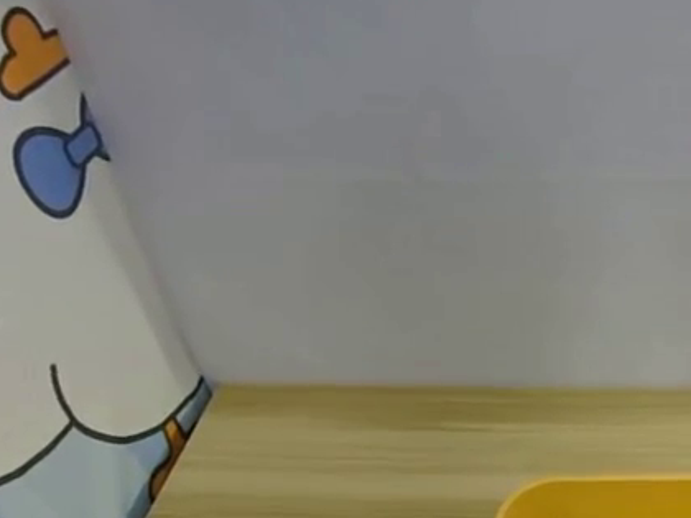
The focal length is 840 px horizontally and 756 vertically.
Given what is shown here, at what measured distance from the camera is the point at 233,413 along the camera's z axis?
85.7cm

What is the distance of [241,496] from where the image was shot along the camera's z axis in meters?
0.765

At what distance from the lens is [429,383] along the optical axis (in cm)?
83.4

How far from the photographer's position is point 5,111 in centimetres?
70.9

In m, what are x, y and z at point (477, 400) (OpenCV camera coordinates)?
(0.123, 0.149, 0.795)

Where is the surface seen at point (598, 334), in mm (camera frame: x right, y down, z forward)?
(229, 75, 747)

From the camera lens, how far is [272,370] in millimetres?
880

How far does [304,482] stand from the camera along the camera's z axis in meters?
0.761

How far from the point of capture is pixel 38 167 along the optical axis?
2.413 ft

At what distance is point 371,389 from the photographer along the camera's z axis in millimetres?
852

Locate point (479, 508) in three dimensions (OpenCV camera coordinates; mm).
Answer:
(109, 236, 696)

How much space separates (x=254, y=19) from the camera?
765mm
